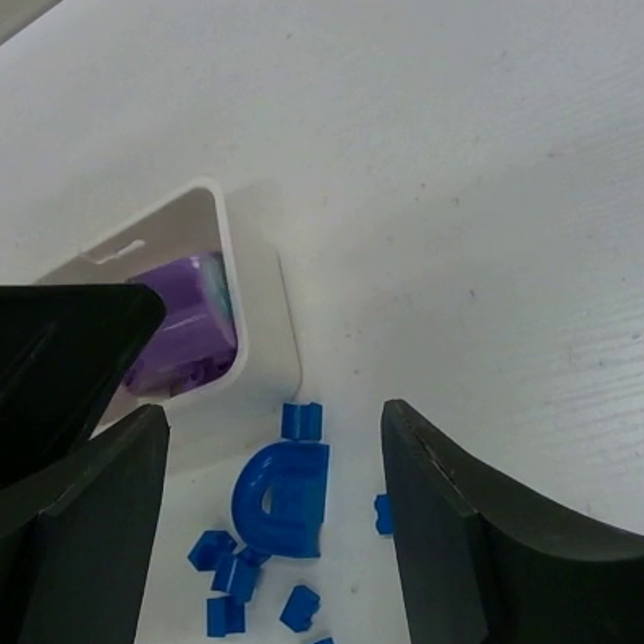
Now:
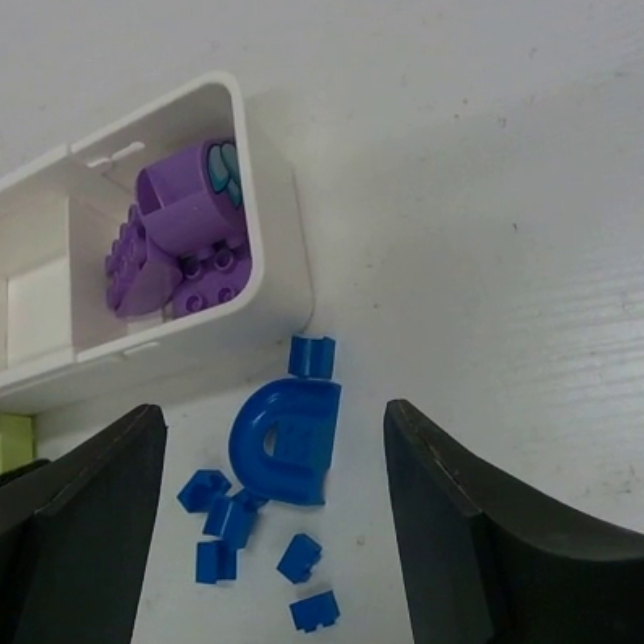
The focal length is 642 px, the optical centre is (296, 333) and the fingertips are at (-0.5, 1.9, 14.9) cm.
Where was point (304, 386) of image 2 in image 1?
[296, 449]
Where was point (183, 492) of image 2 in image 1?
[193, 552]
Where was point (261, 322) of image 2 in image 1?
[255, 392]
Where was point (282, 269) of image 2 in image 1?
[271, 343]
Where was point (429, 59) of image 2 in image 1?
[390, 149]
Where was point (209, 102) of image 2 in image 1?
[197, 204]
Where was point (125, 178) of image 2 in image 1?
[131, 272]
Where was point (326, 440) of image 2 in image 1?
[318, 497]
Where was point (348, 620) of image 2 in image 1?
out of view
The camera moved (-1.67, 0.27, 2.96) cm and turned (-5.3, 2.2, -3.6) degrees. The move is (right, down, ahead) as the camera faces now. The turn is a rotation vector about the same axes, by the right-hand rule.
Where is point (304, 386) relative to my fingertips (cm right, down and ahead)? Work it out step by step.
In image 1: (296, 449)
Lens distortion: small
Corrected for the turn = (296, 449) rotated by (5.3, -2.2, 3.6) degrees = (266, 388)
Parallax in x = 266 - 304 = -38 px
Pixels from centre = 266 - 296 = -30 px
Depth = (focal length * move right - pixels from centre * move ahead) / parallax = (642 * (-1.67) - (-30) * 2.96) / (-38) = (-1072.14 - (-88.8)) / (-38) = -983.34 / (-38) = 25.9 cm
Right of the camera = (x - centre x) * depth / focal length = (304 - 296) * 25.9 / 642 = 0.3 cm
Down from the camera = (y - centre y) * depth / focal length = (386 - 333) * 25.9 / 642 = 2.1 cm
From the fingertips = (right, down, depth) - fingertips = (0.3, 2.1, 25.9) - (-0.5, 1.9, 14.9) = (0.8, 0.2, 11.0) cm
Is that point where the fingertips would close? no
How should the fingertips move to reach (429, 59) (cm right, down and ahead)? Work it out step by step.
In image 1: (390, 149)
Lens distortion: small
Corrected for the turn = (390, 149) rotated by (5.3, -2.2, 3.6) degrees = (381, 90)
Parallax in x = 381 - 429 = -48 px
Pixels from centre = 381 - 296 = 85 px
Depth = (focal length * move right - pixels from centre * move ahead) / parallax = (642 * (-1.67) - 85 * 2.96) / (-48) = (-1072.14 - 251.6) / (-48) = -1323.74 / (-48) = 27.6 cm
Right of the camera = (x - centre x) * depth / focal length = (429 - 296) * 27.6 / 642 = 5.7 cm
Down from the camera = (y - centre y) * depth / focal length = (59 - 333) * 27.6 / 642 = -11.8 cm
From the fingertips = (right, down, depth) - fingertips = (5.7, -11.8, 27.6) - (-0.5, 1.9, 14.9) = (6.2, -13.7, 12.7) cm
Is that point where the fingertips would close? no
